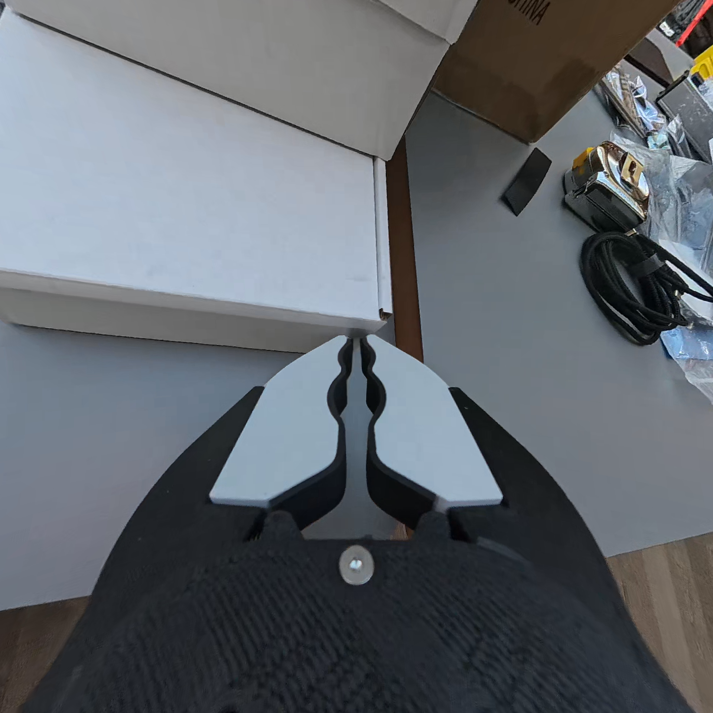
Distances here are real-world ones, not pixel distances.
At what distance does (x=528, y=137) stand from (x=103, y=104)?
11.84 inches

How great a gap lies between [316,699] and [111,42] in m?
0.20

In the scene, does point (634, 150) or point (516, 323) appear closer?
point (516, 323)

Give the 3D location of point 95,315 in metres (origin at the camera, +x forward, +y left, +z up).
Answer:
(0.114, 0.100, 0.016)

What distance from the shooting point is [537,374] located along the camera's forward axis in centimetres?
19.7

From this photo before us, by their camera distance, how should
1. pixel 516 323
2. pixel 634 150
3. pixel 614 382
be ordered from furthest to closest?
pixel 634 150 → pixel 614 382 → pixel 516 323

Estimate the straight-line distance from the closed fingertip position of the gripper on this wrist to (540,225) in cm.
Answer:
20.3

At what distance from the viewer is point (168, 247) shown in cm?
10.5

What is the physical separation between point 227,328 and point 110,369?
0.06 m

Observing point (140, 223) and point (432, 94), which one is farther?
point (432, 94)

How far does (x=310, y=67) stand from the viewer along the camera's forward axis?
118mm

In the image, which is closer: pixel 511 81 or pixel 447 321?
pixel 447 321

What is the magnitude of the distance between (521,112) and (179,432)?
0.33 metres

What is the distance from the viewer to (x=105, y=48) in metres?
0.12

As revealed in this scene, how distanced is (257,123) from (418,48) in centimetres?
7.1

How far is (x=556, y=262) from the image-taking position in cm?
23.7

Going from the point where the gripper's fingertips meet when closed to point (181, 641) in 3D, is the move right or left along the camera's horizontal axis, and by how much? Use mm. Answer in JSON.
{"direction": "left", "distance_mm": 25}

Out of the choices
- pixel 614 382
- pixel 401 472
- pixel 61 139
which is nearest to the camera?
pixel 401 472

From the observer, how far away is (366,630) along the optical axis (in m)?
0.04

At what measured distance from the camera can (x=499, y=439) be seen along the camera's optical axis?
0.08 meters

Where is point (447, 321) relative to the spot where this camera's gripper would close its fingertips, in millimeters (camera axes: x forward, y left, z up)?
(36, -55, 13)

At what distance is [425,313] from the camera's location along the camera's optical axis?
0.576 ft

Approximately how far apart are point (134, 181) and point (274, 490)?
0.12 m

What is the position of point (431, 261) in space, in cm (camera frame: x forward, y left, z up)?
(18.8, -4.7, 6.0)

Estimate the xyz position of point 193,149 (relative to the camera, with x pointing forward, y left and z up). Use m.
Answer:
(0.118, 0.064, 0.082)

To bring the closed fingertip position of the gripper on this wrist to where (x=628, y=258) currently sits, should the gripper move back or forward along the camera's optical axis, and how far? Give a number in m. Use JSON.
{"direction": "forward", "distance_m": 0.121}

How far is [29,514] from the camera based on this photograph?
0.12 meters
